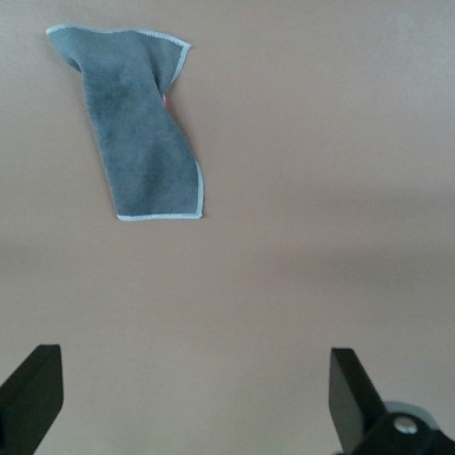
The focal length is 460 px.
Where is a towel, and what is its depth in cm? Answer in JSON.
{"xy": [129, 66], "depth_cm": 51.1}
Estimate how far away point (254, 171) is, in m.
0.571
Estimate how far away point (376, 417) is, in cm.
11.2
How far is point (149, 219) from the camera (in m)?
0.579
